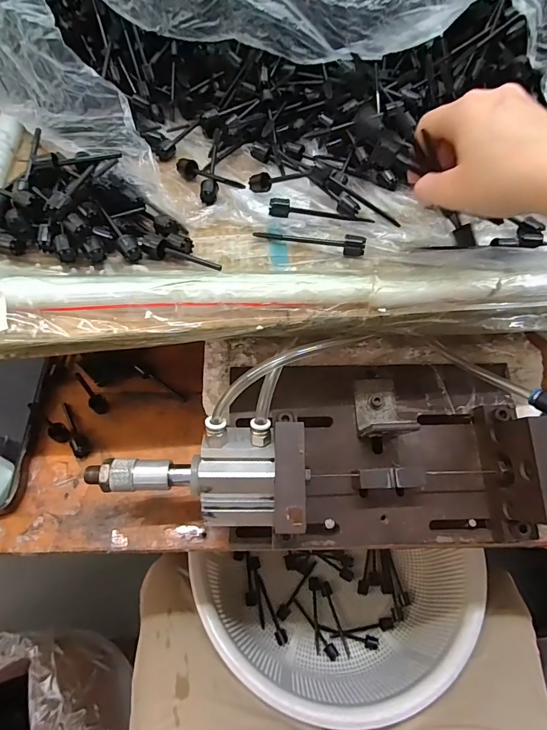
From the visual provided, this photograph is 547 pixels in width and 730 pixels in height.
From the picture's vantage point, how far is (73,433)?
375 mm

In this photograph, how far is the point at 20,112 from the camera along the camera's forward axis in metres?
0.350

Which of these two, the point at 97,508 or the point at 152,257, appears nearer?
the point at 152,257

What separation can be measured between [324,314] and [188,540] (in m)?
0.218

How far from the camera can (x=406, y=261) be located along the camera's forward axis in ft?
1.006

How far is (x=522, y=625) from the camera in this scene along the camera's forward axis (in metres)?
0.493

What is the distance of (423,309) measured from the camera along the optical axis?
0.277 meters

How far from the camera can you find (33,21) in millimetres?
278

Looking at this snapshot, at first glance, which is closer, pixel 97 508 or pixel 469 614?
pixel 97 508

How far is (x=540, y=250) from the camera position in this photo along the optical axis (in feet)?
0.908

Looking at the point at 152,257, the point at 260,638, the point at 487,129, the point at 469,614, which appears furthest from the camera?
the point at 260,638

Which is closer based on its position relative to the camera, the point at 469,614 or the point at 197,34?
the point at 197,34

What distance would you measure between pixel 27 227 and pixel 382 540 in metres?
0.357

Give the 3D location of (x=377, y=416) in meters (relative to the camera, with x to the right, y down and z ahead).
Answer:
(0.088, 0.044, 0.337)

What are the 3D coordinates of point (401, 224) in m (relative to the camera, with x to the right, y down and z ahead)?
(0.106, -0.117, 0.332)

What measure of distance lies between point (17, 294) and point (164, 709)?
0.413 m

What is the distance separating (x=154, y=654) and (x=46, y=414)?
297 mm

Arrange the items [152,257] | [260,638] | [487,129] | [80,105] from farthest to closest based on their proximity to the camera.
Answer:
[260,638] > [80,105] > [152,257] > [487,129]

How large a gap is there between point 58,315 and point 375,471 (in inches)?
9.85

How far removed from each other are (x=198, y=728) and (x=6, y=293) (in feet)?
1.388

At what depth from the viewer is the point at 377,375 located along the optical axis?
35.2cm

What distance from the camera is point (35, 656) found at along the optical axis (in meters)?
0.491

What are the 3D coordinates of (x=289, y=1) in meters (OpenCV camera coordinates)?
(0.013, -0.306, 0.336)
